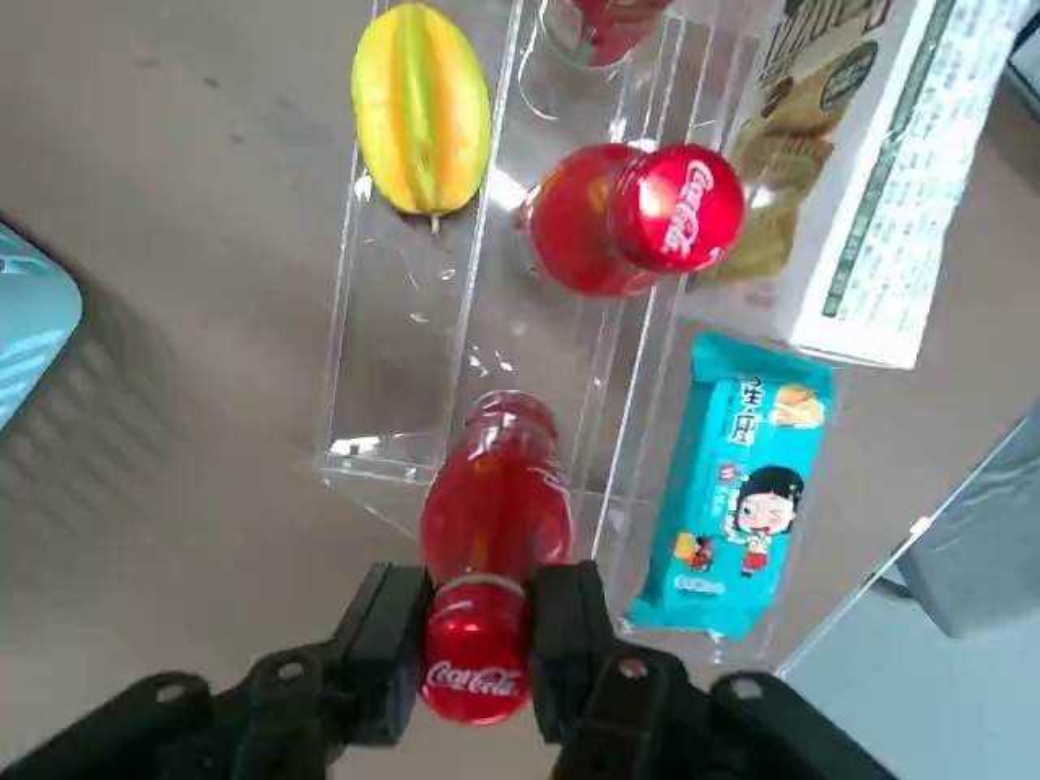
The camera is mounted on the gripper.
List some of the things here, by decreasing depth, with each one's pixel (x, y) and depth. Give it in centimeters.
- clear plastic tray: [424, 324], 39.6 cm
- light blue plastic basket: [41, 304], 33.0 cm
- blue snack package: [748, 444], 22.9 cm
- white snack box: [857, 124], 15.5 cm

